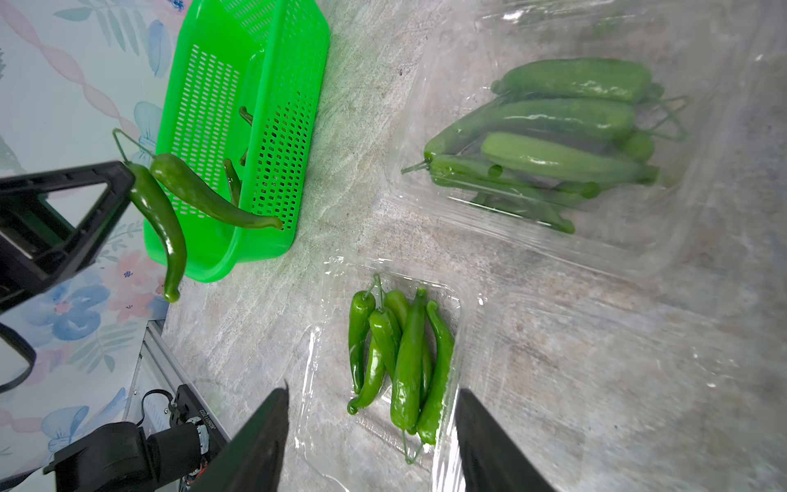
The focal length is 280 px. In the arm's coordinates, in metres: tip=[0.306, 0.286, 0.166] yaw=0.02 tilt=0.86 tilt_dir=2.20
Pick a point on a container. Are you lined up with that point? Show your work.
Container: at (690, 39)
Spot straight below the gripper: (484, 350)
Error right in the image ≈ 0.140 m
Error up in the image ≈ 0.187 m
Image right, in the arm's axes = (cos(yaw), sin(yaw)) = (cos(0.02), sin(0.02)) = (1.000, 0.020)
Image up, in the arm's axes = (-sin(yaw), cos(yaw)) = (-0.020, 1.000)
Move = error right × image right + error up × image up = 0.140 × (1.000, 0.020) + 0.187 × (-0.020, 1.000) = (0.136, 0.190) m
Target = tip + move = (0.306, 0.286) + (0.136, 0.190) = (0.442, 0.476) m
Length of the move = √(0.136² + 0.190²) = 0.234 m
Lined up (within 0.02 m)? 0.234 ≥ 0.02, so no
